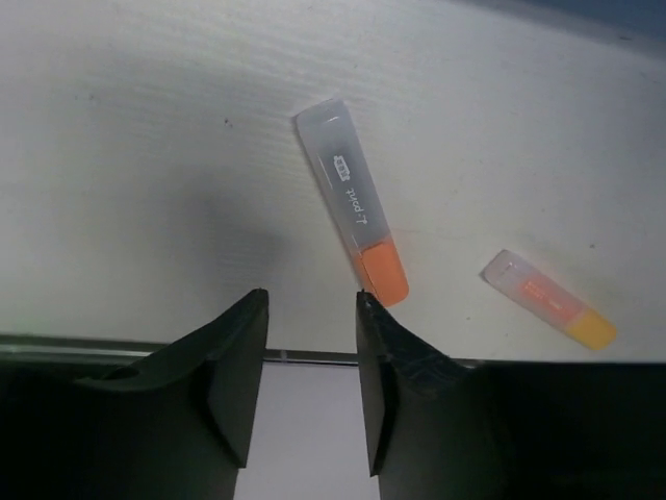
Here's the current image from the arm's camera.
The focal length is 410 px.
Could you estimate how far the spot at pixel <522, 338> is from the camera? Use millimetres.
I'd estimate 290 millimetres.
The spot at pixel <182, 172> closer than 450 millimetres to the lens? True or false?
True.
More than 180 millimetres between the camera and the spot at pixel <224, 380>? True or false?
False.
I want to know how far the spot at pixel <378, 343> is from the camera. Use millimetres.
It's about 94 millimetres away.
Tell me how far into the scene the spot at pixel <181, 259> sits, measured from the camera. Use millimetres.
The spot at pixel <181, 259> sits about 212 millimetres away.
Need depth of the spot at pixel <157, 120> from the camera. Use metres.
Roughly 0.175 metres.
